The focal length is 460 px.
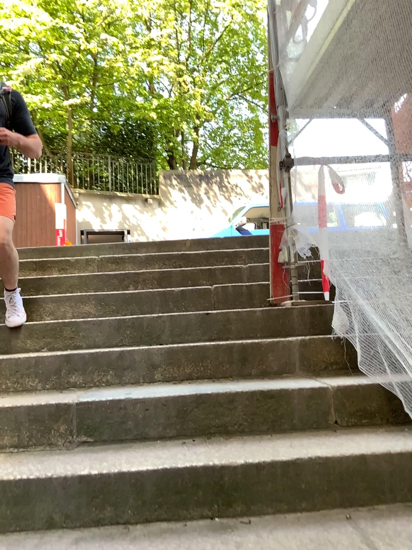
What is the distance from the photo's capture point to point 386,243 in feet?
5.55

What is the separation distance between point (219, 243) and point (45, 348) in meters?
1.90

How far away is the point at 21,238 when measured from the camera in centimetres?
392

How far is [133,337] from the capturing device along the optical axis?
2.44 metres

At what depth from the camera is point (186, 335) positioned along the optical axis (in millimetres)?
2475

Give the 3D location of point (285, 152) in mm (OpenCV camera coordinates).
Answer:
(484, -744, 2832)

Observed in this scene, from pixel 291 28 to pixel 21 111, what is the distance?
1640mm

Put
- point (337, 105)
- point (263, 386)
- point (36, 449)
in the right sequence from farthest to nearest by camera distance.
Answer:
1. point (337, 105)
2. point (263, 386)
3. point (36, 449)

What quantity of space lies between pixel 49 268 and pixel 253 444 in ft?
7.35

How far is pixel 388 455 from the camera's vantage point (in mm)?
1480

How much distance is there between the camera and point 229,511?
1449mm

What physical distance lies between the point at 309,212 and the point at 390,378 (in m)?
1.06

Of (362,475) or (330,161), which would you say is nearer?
(362,475)

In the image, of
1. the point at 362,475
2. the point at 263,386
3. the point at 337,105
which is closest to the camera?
the point at 362,475

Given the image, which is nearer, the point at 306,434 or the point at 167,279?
the point at 306,434

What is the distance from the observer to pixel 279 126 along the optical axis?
292cm

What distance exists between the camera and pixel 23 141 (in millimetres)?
2580

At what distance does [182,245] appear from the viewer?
12.8 ft

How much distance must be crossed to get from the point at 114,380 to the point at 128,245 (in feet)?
6.38

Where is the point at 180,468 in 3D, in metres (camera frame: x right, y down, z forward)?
(-0.08, 0.62, 1.46)

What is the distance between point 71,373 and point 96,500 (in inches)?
31.4

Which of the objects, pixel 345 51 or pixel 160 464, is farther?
pixel 345 51

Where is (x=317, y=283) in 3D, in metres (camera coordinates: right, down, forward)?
(0.69, 0.06, 2.87)
